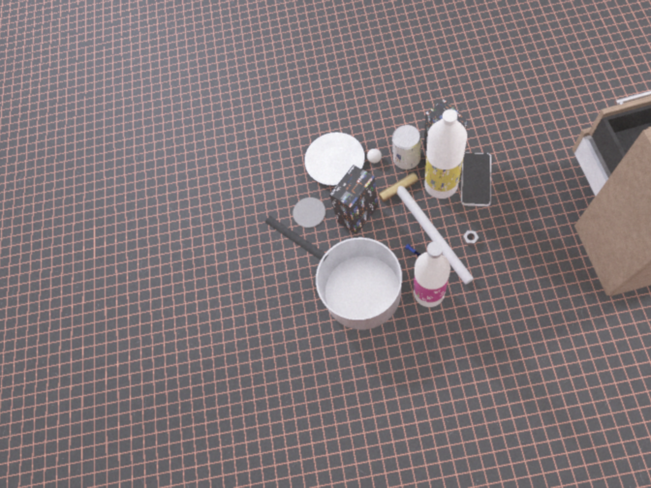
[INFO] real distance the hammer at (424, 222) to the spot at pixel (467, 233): 0.1 m.
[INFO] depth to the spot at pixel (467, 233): 1.3 m.
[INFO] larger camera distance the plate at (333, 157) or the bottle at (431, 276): The plate.
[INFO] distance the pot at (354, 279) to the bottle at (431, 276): 0.3 m.
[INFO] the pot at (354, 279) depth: 1.4 m.
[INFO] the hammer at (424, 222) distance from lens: 1.4 m.
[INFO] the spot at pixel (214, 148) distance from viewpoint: 1.6 m.
